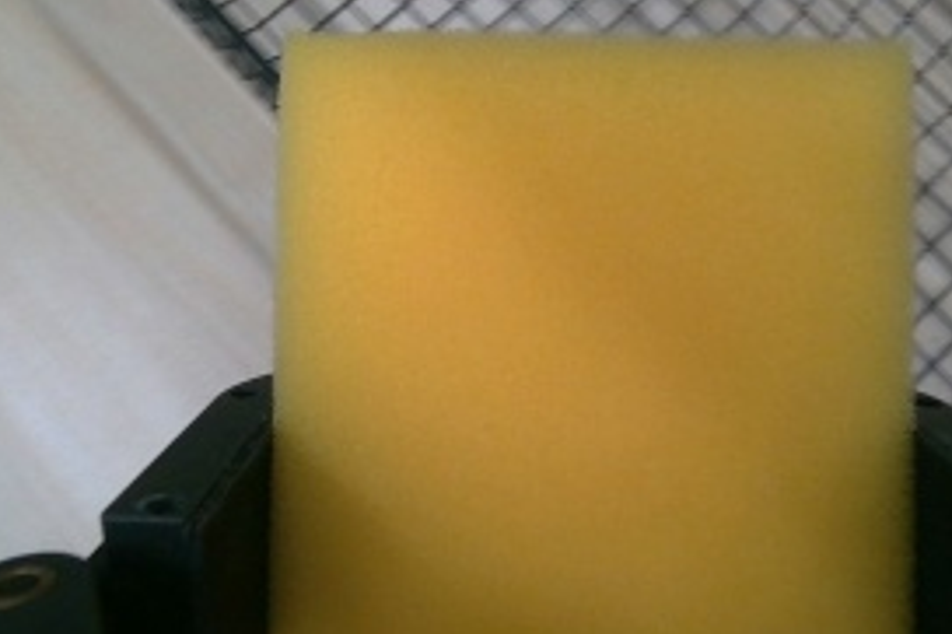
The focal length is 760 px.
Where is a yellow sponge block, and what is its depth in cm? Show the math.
Position in the image: (593, 331)
Opposite edges: (278, 408), (908, 408)
Span in pixels = 908 - 278 = 630 px
Actual span ≈ 6.6 cm
Depth = focal length * actual span / span in pixels = 760 * 6.6 / 630 = 8.0 cm
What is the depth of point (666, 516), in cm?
7.8
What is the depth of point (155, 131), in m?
0.24
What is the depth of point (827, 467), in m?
0.08
